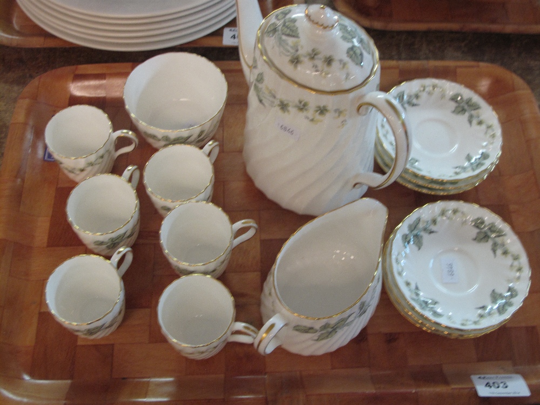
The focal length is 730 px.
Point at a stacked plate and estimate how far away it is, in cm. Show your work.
Position in the image: (455, 270)
Edges: (385, 246), (527, 292)
Apparent span = √((527 - 385)² + (292 - 246)²) = 149 px
Actual span ≈ 12.3 cm
Distance from the camera = focal length · actual span / apparent span = 730 · 12.3 / 149 = 60.3 cm
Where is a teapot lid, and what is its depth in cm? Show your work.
Position in the image: (317, 47)
Edges: (260, 27), (376, 69)
Apparent span = √((376 - 260)² + (69 - 27)²) = 123 px
Actual span ≈ 8.6 cm
Distance from the camera = focal length · actual span / apparent span = 730 · 8.6 / 123 = 51.0 cm
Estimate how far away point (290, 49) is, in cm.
51.4
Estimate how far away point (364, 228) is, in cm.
55.3
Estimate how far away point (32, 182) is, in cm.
62.5
